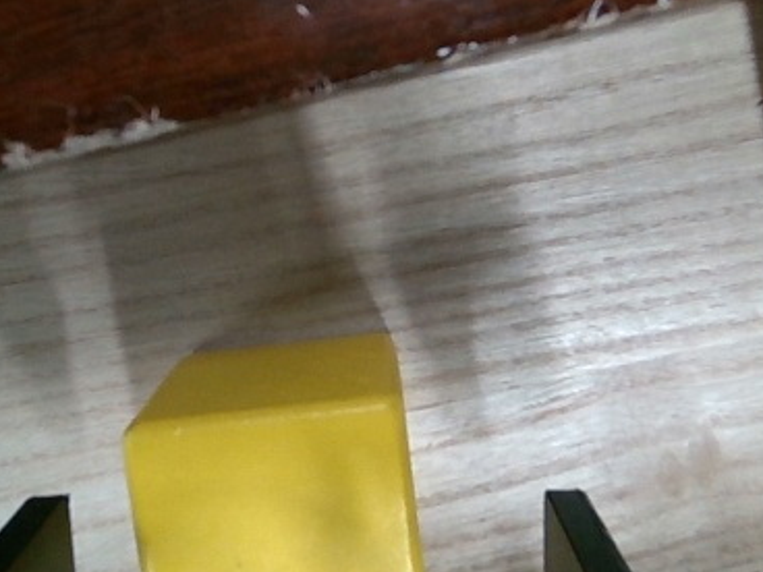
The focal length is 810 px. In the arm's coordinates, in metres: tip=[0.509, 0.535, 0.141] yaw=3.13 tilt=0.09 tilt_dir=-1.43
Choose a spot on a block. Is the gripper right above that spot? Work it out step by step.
Block: at (278, 510)
Going straight down, the gripper lands at: (308, 506)
Gap right in the image ~ -0.003 m
Gap up in the image ~ 0.010 m
Image right, in the arm's axes = (cos(yaw), sin(yaw)) = (cos(3.13), sin(3.13)) = (-1.000, 0.012)
Image up, in the arm's axes = (-sin(yaw), cos(yaw)) = (-0.012, -1.000)
Move = gap right * image right + gap up * image up = -0.003 * (-1.000, 0.012) + 0.010 * (-0.012, -1.000) = (0.003, -0.010) m
New position = tip + move = (0.509, 0.535) + (0.003, -0.010) = (0.512, 0.525) m
Length of the move = sqrt(0.003**2 + (-0.010)**2) = 0.010 m
Lined up (within 0.02 m)? 0.010 < 0.02, so yes
